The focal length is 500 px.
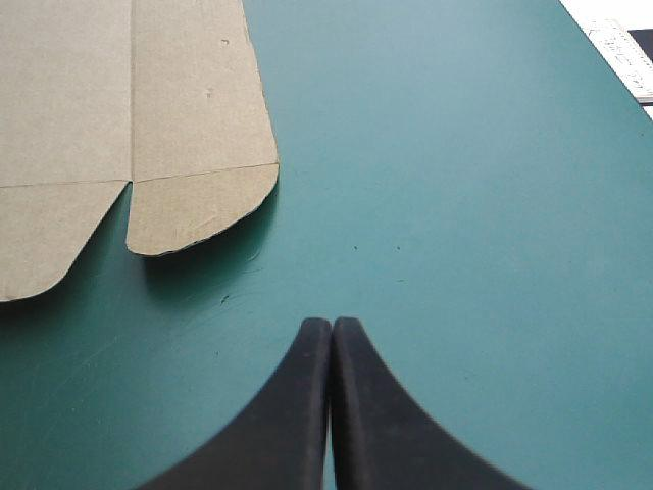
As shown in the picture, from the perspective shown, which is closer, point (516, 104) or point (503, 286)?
point (503, 286)

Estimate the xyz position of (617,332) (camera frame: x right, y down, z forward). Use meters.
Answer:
(0.156, 0.059, 0.271)

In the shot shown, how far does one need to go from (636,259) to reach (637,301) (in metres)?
0.030

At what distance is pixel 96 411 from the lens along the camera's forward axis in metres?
0.236

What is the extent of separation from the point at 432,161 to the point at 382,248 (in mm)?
86

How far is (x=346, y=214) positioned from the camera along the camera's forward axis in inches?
12.53

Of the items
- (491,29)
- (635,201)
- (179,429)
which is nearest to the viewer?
(179,429)

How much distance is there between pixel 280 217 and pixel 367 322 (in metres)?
0.088

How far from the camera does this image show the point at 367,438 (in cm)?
7.2

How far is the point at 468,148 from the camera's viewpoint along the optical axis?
360 millimetres

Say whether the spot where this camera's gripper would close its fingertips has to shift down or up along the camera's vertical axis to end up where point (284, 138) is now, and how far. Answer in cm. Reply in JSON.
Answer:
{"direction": "up", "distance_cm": 9.2}

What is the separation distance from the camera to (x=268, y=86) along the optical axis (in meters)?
0.401

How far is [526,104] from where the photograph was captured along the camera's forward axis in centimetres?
39.4

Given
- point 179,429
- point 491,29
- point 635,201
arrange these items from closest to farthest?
1. point 179,429
2. point 635,201
3. point 491,29

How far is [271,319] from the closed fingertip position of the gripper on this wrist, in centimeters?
15.2

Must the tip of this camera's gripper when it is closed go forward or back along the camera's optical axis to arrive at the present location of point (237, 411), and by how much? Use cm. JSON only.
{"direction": "forward", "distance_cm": 11.9}

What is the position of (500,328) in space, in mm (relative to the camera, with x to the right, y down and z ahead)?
(93, 57, 271)

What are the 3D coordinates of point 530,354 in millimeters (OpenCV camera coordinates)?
(105, 69, 262)

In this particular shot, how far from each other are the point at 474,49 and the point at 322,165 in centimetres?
19.7

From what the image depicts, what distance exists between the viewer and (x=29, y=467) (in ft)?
0.722

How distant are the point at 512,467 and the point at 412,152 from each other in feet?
0.675

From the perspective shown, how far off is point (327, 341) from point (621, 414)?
210mm

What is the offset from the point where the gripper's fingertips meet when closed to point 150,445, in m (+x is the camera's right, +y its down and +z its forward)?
(-0.080, 0.068, 0.105)

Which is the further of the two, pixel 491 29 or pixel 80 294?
pixel 491 29

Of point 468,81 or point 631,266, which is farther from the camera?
point 468,81

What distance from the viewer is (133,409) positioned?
23.7cm

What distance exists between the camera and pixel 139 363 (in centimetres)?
25.2
